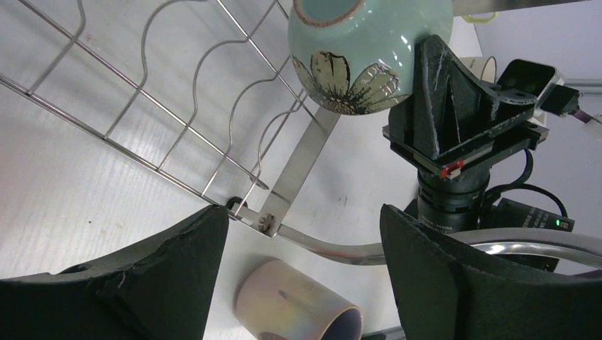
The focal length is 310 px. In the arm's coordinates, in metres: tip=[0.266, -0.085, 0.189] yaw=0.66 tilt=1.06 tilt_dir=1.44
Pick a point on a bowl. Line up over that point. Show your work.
Bowl: at (368, 49)
Going straight down, the gripper lands at: (148, 168)
Gap right in the picture ≈ 0.077 m
Gap up in the picture ≈ 0.085 m
Picture right, in the arm's axes = (cos(yaw), sin(yaw)) = (cos(0.66), sin(0.66)) = (0.790, 0.613)
Picture up, in the arm's axes = (-sin(yaw), cos(yaw)) = (-0.613, 0.790)
Move = gap right × picture right + gap up × picture up = 0.077 × (0.790, 0.613) + 0.085 × (-0.613, 0.790) = (0.009, 0.114) m
Goal = tip + move = (0.266, -0.085) + (0.009, 0.114) = (0.275, 0.029) m
Length of the move = √(0.009² + 0.114²) = 0.114 m
Already lined up (within 0.02 m)? 0.114 ≥ 0.02, so no
